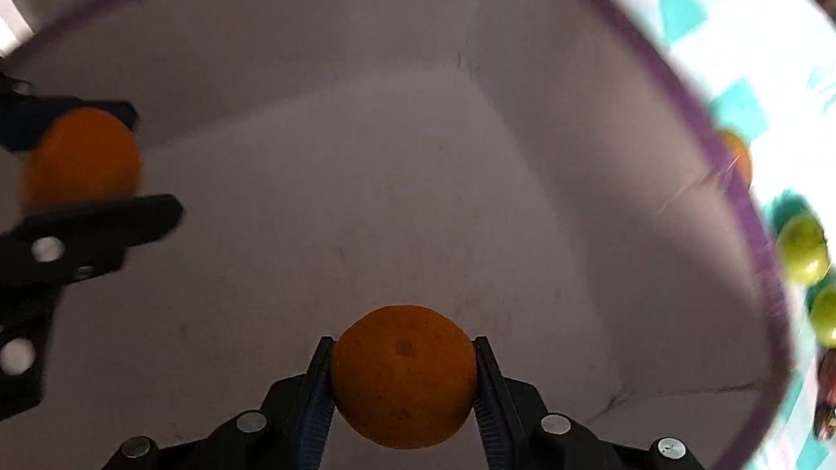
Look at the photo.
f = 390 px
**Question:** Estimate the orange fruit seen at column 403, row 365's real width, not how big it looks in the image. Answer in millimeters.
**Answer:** 37 mm

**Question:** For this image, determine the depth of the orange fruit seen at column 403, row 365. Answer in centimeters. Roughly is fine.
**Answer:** 9 cm

